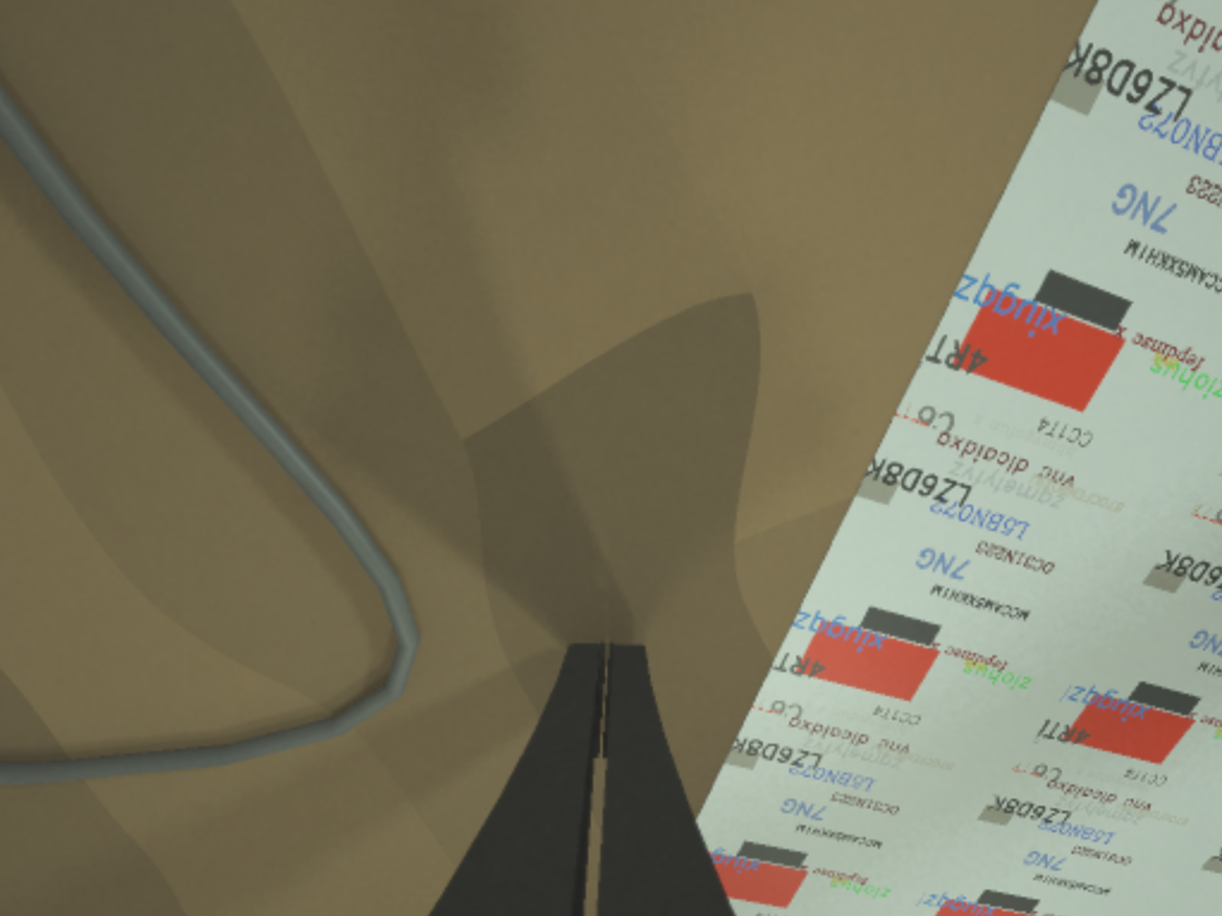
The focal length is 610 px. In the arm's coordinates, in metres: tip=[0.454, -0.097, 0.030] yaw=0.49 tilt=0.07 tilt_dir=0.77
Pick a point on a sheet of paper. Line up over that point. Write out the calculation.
Sheet of paper: pixel (1161, 527)
Going straight down, the gripper lands at: (607, 645)
Offset right in the image ≈ 0.114 m
Offset up in the image ≈ 0.025 m
Image right, in the arm's axes = (cos(yaw), sin(yaw)) = (cos(0.49), sin(0.49)) = (0.882, 0.471)
Image up, in the arm's axes = (-sin(yaw), cos(yaw)) = (-0.471, 0.882)
Move = offset right × image right + offset up × image up = 0.114 × (0.882, 0.471) + 0.025 × (-0.471, 0.882) = (0.089, 0.076) m
Goal = tip + move = (0.454, -0.097) + (0.089, 0.076) = (0.543, -0.021) m
Length of the move = √(0.089² + 0.076²) = 0.117 m
Already lined up (within 0.02 m)? 0.117 ≥ 0.02, so no
